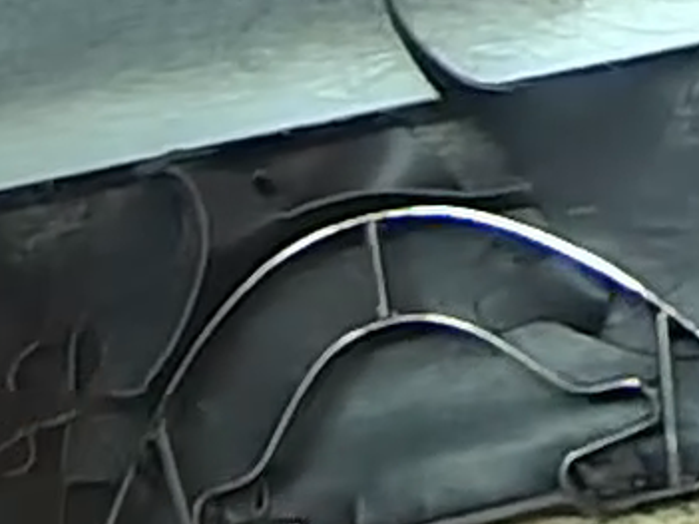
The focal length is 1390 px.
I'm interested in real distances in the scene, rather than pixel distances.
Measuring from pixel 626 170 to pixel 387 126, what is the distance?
8.7cm

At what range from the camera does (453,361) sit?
48.8 cm

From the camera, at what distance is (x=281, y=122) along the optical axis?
464mm

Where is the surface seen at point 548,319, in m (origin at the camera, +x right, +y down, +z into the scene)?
(0.071, 0.021, 0.491)

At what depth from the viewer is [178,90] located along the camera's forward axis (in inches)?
18.71

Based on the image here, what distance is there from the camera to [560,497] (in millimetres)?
452

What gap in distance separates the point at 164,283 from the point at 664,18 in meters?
0.20

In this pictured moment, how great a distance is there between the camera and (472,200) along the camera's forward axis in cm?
48.4

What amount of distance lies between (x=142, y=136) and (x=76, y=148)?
24mm

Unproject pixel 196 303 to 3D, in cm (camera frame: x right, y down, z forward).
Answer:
(-5.1, 1.4, 47.0)

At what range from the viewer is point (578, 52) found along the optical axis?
0.45 meters

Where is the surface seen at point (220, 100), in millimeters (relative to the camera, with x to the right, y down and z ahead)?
(-43, -54, 471)

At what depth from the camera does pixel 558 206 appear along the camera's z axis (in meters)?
0.48

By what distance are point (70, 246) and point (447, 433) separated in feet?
0.50

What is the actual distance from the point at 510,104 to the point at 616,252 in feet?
0.21

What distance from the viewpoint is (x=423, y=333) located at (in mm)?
491

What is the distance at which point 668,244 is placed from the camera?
1.568 feet
